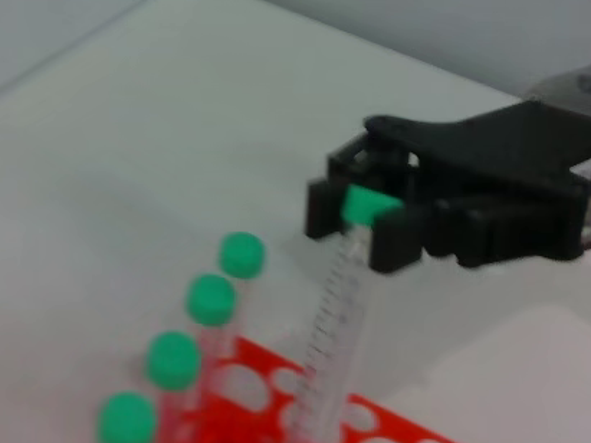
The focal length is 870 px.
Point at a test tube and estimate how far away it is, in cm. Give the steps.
Pixel: (125, 425)
Endpoints: (97, 426), (156, 426)
Size in the image = 156 − 97 = 59 px
Physical size ≈ 2.1 cm
Distance = focal length × physical size ÷ size in the image = 870 × 2.1 ÷ 59 = 31.0 cm
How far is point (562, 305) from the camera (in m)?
0.590
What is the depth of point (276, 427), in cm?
39.9
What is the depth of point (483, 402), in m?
0.507
